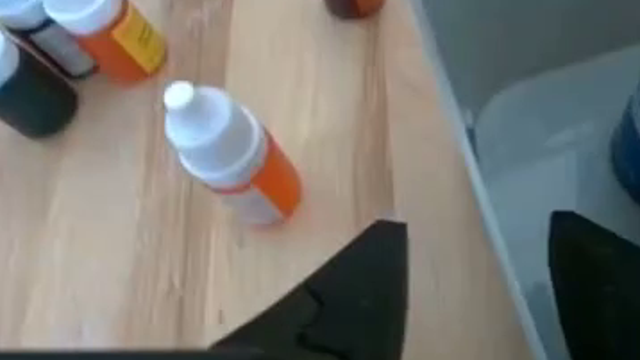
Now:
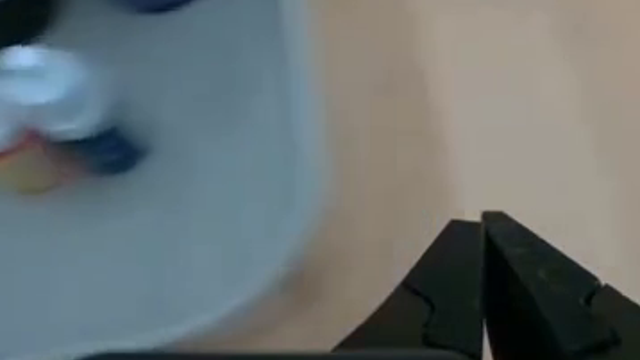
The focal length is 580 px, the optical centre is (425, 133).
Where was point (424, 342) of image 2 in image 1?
on the gripper
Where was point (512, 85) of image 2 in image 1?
out of view
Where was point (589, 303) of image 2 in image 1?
on the gripper
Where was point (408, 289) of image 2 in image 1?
on the gripper
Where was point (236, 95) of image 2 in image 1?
out of view
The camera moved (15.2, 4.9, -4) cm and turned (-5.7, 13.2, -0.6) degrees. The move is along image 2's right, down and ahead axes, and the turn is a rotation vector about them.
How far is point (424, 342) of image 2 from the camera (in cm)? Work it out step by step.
Same point in image 1: it moves with the camera, so can't triangulate
Depth ~ 6.0 cm
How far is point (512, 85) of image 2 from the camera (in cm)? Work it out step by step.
Same point in image 1: out of view, so can't triangulate
Depth ~ 19.2 cm
